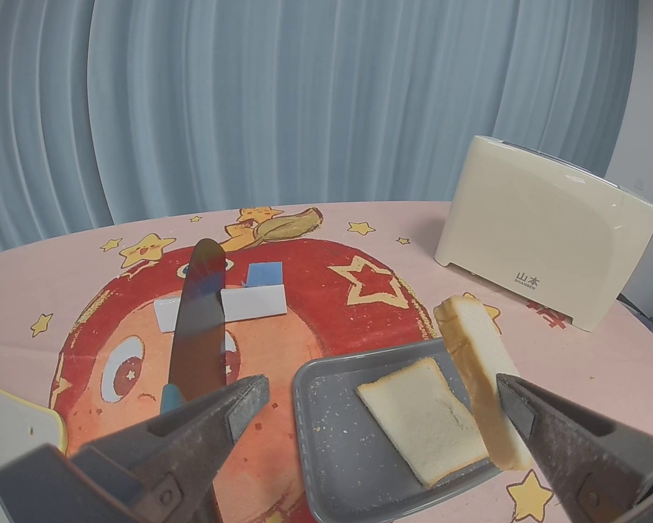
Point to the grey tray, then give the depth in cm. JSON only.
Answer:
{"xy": [318, 462], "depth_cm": 11.2}

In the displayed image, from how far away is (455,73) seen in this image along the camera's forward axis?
2.376ft

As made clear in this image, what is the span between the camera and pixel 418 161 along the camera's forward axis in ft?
3.076

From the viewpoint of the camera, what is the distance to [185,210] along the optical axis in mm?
876

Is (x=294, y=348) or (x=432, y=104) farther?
(x=432, y=104)

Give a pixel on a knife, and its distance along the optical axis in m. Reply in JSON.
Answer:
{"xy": [199, 316], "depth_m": 0.151}

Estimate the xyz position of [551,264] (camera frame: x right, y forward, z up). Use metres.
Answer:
(0.229, 0.182, -0.003)

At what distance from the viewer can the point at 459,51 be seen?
0.669 meters

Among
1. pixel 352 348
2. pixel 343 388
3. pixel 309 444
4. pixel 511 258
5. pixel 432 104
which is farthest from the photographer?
pixel 432 104

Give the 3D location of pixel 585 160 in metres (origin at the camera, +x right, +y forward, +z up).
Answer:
(1.725, 0.984, 0.725)

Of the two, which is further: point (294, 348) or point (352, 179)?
point (352, 179)

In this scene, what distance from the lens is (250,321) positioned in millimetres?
211

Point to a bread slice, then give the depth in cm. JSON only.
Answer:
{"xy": [476, 360], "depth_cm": 7.9}

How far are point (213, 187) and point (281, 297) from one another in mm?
795

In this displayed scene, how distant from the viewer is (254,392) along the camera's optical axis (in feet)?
0.308

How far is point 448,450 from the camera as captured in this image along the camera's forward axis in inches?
4.17

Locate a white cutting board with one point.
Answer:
[5, 413]

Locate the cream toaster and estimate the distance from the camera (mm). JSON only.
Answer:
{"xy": [545, 230], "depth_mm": 177}

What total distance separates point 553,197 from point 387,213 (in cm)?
26.9

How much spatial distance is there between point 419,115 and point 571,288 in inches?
35.74

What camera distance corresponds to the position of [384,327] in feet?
0.668

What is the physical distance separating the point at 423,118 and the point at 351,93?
0.317 meters
